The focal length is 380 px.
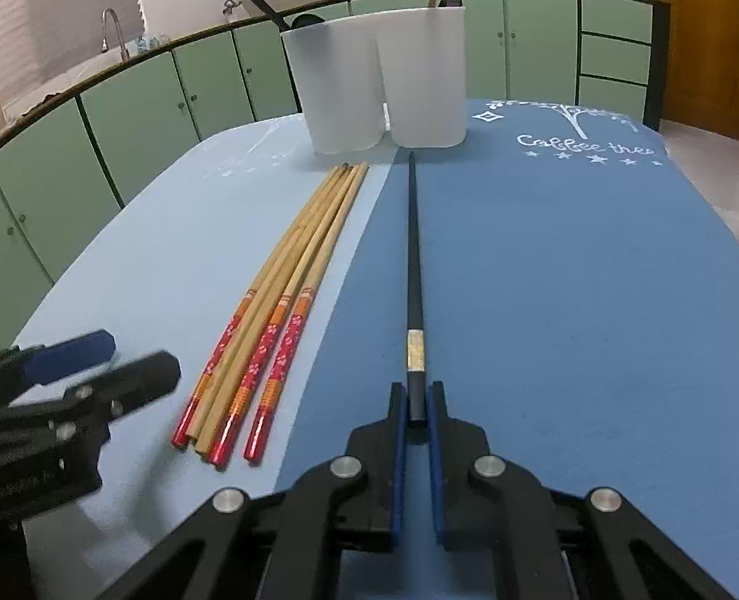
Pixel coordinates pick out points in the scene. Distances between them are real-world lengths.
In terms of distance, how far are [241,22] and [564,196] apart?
2138mm

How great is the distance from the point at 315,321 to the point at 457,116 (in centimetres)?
21.7

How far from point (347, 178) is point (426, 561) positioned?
252 millimetres

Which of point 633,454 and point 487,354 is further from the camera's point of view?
point 487,354

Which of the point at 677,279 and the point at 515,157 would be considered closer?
the point at 677,279

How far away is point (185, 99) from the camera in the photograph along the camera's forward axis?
54.66 inches

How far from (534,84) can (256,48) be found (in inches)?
60.24

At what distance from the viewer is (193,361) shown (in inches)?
6.73

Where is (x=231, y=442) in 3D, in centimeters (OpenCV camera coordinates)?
(-5.5, 5.5, 13.3)

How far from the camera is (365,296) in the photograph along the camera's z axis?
7.11 inches

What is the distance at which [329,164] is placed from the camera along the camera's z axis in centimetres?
31.0

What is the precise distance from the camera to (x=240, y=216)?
0.271 metres

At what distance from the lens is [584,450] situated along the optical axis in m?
0.105

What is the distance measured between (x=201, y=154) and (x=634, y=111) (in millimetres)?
1983

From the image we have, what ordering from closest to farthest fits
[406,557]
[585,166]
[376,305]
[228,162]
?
1. [406,557]
2. [376,305]
3. [585,166]
4. [228,162]

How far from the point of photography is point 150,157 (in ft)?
4.380

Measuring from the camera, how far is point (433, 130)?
0.953 ft

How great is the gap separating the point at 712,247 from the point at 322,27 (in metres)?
0.319

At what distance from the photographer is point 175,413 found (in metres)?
0.150

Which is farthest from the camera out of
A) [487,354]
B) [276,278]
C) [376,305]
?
[276,278]

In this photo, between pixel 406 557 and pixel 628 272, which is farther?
pixel 628 272

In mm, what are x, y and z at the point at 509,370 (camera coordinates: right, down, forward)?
(54, 27, 136)

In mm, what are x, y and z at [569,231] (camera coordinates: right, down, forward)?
(112, -39, 189)
